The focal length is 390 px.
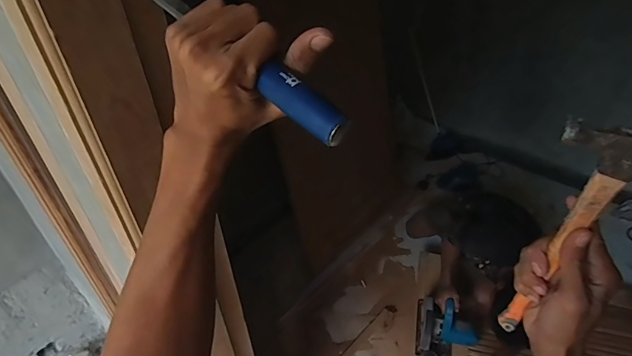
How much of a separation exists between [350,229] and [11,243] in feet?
4.174

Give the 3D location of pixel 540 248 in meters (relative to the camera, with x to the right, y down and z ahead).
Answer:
(0.219, 0.068, 0.364)

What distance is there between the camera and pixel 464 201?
1.661m

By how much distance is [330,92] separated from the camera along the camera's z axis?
2.053 meters

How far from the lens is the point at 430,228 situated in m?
1.858

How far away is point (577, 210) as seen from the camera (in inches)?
12.77

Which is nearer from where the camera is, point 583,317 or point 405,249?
point 583,317

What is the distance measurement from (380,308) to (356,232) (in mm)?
391

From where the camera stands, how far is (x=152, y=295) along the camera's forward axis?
0.294 meters

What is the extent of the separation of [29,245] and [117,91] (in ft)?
3.693

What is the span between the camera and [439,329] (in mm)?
1386

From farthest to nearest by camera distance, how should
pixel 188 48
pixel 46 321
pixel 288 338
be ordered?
pixel 288 338 > pixel 46 321 > pixel 188 48

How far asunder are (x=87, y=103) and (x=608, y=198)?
1.439 feet

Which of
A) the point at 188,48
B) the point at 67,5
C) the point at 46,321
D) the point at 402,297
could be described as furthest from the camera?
the point at 402,297

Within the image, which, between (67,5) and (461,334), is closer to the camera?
(67,5)

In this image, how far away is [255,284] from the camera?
5.285 feet

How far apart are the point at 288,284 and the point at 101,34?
1.464 metres

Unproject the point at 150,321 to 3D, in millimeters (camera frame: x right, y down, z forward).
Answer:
(-117, 103, 289)

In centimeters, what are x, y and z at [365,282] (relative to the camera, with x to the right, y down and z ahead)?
(23.6, 49.0, 181.1)

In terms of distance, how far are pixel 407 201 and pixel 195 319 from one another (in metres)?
1.905

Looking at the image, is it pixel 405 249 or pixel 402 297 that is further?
pixel 405 249

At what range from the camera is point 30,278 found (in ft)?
4.144

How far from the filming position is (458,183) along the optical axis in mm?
2176
